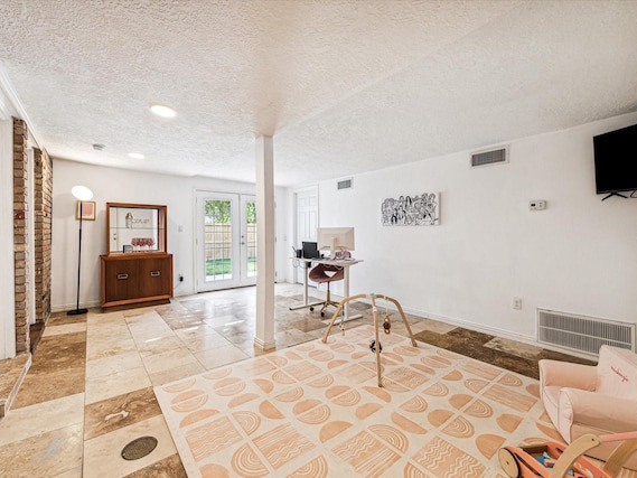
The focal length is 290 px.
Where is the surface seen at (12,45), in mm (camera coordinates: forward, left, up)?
(1620, 1829, 1155)

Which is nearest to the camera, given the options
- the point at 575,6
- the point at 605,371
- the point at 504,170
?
the point at 575,6

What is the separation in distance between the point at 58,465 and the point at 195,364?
1.24 meters

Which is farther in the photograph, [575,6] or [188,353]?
[188,353]

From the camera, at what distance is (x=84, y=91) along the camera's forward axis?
2178 millimetres

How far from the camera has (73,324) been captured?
3764mm

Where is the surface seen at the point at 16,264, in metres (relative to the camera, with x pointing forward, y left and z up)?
(2.65, 2.96, -0.25)

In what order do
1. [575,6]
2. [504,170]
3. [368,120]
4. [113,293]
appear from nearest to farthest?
1. [575,6]
2. [368,120]
3. [504,170]
4. [113,293]

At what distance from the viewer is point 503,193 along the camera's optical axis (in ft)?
12.0

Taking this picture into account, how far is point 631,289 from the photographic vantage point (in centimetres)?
289

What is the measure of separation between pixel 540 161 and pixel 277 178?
4274 millimetres

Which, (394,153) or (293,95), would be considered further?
(394,153)

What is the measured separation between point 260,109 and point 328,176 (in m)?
3.28

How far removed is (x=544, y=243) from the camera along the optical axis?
3.37m

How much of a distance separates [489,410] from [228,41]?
299 centimetres

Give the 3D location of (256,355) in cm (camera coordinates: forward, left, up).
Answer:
(296, 65, -121)

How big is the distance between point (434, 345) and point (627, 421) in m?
1.71

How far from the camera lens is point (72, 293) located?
14.6ft

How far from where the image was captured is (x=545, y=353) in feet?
10.5

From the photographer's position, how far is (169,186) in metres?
5.45

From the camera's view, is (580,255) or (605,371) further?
(580,255)

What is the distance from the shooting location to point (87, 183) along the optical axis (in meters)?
4.59

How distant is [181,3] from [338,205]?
464 cm
